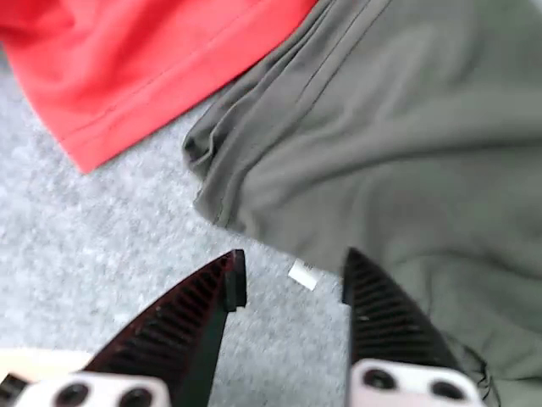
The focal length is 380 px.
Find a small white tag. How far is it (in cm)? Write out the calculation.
Pixel: (301, 274)
Edges: (290, 267), (317, 282)
Size in the image = sqrt((317 - 290)**2 + (282 - 267)**2) = 31 px
Actual size ~ 1.8 cm
Distance = focal length * actual size / size in the image = 380 * 1.8 / 31 = 22.1 cm
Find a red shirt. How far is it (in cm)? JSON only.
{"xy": [144, 59], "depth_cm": 15.2}
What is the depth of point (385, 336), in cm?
8.9
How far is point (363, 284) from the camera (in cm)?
11.1
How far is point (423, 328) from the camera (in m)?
0.091
